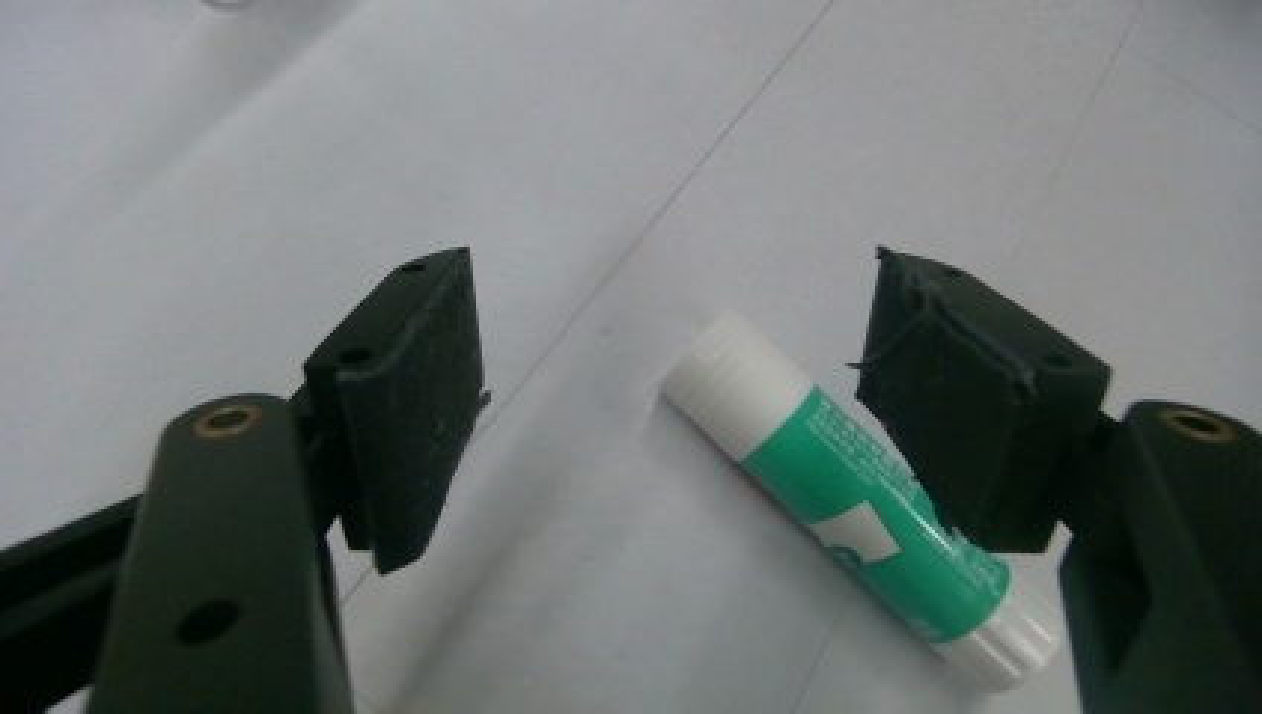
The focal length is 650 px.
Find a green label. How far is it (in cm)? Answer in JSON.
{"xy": [843, 486], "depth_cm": 13.6}
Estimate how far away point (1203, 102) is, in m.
0.231
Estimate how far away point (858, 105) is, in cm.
20.3
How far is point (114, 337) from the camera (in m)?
0.144
